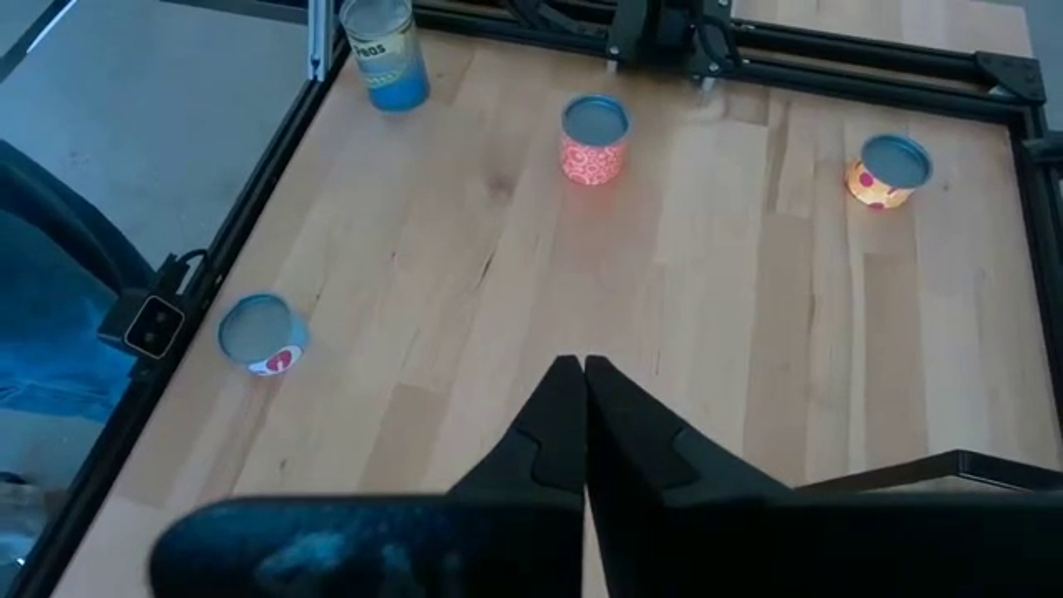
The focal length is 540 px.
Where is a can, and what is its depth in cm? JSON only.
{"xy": [595, 125], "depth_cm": 49.5}
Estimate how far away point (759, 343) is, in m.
0.459
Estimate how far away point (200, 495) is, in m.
0.412
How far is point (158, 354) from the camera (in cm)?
44.3
